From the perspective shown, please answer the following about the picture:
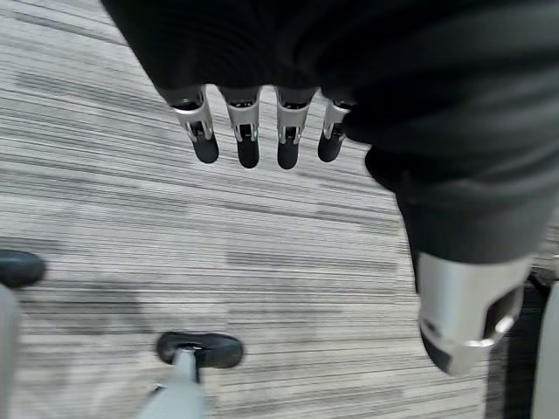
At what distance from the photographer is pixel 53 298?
0.501 m

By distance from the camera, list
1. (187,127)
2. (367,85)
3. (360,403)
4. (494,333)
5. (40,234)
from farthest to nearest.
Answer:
1. (360,403)
2. (40,234)
3. (187,127)
4. (494,333)
5. (367,85)

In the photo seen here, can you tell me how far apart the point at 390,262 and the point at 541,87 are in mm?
792

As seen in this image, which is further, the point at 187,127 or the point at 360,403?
the point at 360,403

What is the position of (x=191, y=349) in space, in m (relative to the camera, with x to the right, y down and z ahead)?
(-0.189, 0.253, 0.554)

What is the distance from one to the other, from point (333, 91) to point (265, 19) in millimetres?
22

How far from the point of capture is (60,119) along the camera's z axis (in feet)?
1.737

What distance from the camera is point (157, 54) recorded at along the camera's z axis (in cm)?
7.5

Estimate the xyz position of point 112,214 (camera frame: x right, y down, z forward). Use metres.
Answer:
(-0.345, -0.022, 0.545)

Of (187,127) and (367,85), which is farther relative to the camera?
(187,127)

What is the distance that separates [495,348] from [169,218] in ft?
3.621

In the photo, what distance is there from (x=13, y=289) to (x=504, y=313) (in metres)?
0.684

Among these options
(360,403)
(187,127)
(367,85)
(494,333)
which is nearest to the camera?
(367,85)

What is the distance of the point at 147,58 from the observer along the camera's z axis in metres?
0.078

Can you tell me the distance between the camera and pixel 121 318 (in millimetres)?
536

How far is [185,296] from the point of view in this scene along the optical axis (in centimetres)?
58.0

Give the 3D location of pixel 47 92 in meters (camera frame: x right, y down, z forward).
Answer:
(-0.460, -0.256, 0.525)

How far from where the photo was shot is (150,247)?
564 mm

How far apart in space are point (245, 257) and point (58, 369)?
15.60 inches

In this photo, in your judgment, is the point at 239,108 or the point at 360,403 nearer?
the point at 239,108

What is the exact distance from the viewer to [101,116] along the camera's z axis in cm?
55.3

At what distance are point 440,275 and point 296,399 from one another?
2.289 feet

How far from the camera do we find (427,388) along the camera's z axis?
0.802 meters
